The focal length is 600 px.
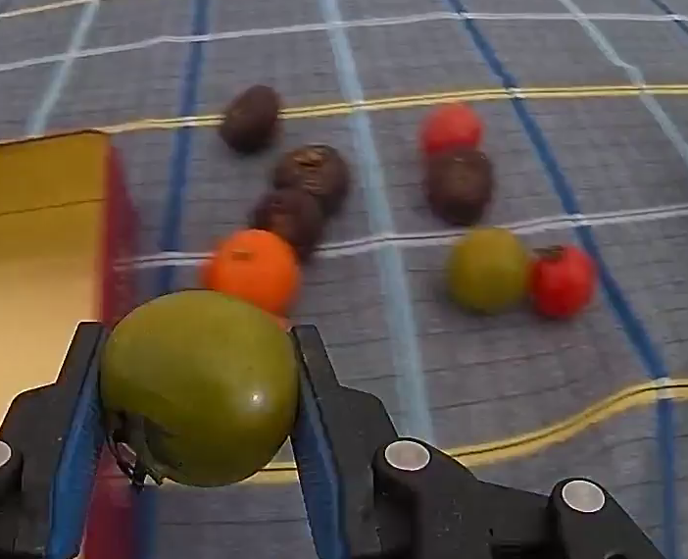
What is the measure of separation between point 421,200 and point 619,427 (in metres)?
0.150

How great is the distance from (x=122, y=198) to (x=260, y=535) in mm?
165

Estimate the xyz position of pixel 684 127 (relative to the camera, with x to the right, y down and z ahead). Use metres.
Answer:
(0.233, -0.086, 0.347)

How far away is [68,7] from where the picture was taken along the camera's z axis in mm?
460

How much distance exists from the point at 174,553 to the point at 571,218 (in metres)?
0.239

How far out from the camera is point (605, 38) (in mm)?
413

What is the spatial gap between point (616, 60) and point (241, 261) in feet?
1.073

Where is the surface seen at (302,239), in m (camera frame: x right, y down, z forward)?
(-0.018, -0.017, 0.266)

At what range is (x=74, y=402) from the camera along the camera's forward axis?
87mm

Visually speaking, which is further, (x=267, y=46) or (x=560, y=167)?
(x=267, y=46)

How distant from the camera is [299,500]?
0.210m

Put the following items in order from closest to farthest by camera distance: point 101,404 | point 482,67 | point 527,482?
point 101,404 < point 527,482 < point 482,67

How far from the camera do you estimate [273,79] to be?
0.375 meters

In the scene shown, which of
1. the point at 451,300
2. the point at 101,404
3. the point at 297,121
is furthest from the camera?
the point at 297,121

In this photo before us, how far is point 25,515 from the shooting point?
0.218 feet

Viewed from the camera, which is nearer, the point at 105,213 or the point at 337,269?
the point at 105,213

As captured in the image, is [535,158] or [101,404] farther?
[535,158]

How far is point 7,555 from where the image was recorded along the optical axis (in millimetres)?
62

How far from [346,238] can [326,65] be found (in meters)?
0.155

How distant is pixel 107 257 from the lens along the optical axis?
222 mm

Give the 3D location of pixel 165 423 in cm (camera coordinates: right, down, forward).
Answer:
(-2.8, 2.4, 9.5)

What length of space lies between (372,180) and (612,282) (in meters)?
0.135

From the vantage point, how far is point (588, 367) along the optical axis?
244mm
